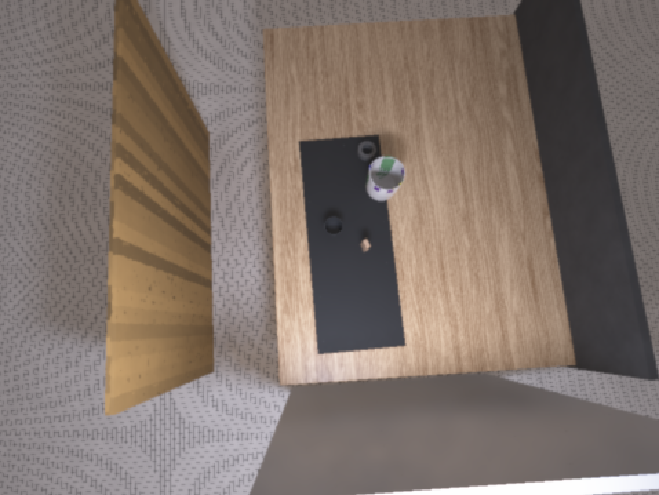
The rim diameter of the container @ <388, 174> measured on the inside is 9.1 centimetres.
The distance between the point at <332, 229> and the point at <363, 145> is 26.3 centimetres.
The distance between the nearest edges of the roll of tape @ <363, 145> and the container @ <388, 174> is 4.2 centimetres.
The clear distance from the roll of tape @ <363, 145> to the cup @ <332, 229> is 20.5 centimetres.
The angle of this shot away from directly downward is 12°.
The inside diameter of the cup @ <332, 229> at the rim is 4.8 centimetres.
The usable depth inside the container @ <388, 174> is 9.2 centimetres.
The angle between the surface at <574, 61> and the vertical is 0°.
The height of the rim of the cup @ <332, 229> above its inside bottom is 3.9 centimetres.
